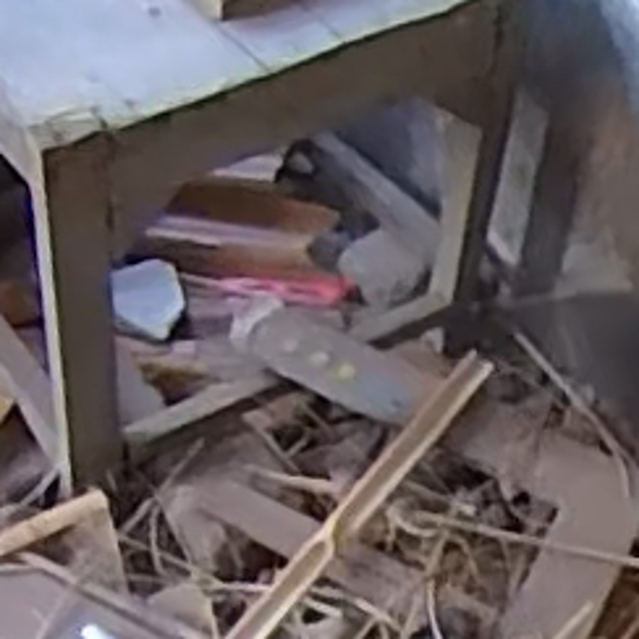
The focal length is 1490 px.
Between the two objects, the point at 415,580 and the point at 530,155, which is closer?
the point at 415,580

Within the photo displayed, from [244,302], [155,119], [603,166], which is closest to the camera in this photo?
[155,119]

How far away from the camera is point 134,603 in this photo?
123.1cm

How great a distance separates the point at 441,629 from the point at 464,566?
0.198 feet

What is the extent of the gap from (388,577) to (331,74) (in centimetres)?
42.1

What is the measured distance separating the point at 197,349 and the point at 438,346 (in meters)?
0.241

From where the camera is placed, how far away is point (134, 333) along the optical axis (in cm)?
149.3

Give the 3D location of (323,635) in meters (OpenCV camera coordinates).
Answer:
(0.003, 0.258, 1.231)

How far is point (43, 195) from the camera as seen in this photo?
3.557ft

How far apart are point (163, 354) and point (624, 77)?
537 mm

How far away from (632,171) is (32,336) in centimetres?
62.6

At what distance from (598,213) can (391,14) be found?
352 mm

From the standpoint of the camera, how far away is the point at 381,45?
1.102 m

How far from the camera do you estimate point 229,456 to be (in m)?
1.367

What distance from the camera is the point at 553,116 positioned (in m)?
1.335

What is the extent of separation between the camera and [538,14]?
1.248 metres

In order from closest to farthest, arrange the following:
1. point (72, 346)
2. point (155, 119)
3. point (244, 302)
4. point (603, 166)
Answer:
1. point (155, 119)
2. point (72, 346)
3. point (603, 166)
4. point (244, 302)

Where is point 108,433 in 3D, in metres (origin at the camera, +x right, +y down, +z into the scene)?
(-0.173, 0.093, 1.232)

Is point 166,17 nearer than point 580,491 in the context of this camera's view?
Yes

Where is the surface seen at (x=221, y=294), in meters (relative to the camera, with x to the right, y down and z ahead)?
(-0.101, -0.026, 1.540)

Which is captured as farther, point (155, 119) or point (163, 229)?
point (163, 229)

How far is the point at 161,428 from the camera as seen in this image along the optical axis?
4.300 ft

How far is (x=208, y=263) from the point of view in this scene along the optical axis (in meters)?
1.548
